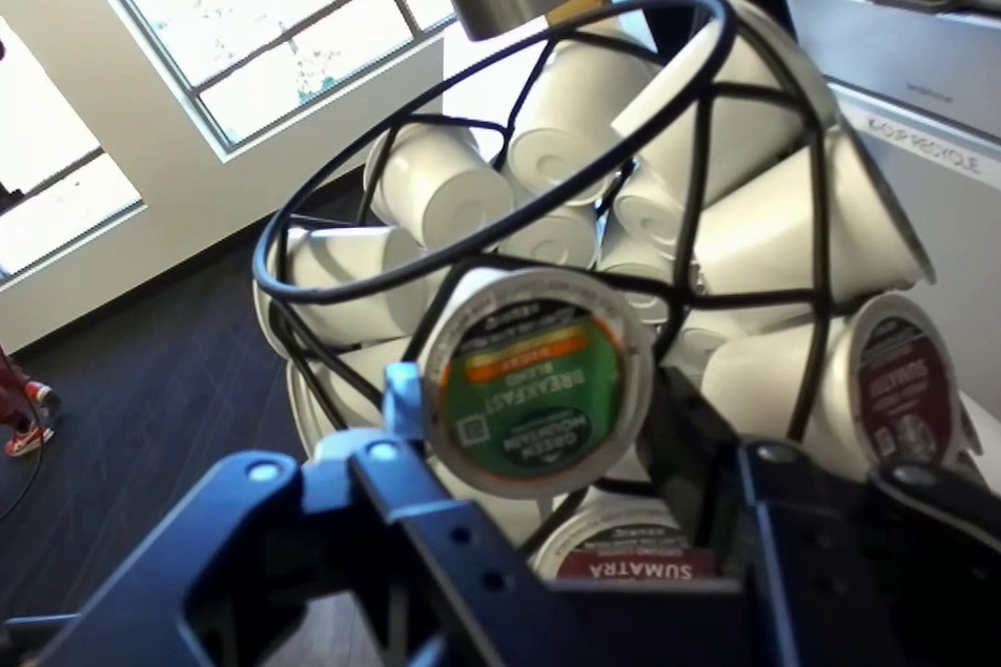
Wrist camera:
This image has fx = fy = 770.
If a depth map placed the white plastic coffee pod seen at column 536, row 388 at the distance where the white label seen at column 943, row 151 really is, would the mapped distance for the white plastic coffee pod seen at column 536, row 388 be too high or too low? Too high
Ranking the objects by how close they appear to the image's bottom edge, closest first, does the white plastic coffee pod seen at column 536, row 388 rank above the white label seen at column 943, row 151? Yes
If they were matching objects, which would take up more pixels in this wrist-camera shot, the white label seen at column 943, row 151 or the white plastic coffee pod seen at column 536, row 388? The white plastic coffee pod
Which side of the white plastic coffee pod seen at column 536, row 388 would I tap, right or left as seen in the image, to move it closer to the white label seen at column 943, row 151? Left
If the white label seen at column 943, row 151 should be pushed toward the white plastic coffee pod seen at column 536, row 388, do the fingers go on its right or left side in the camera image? Right
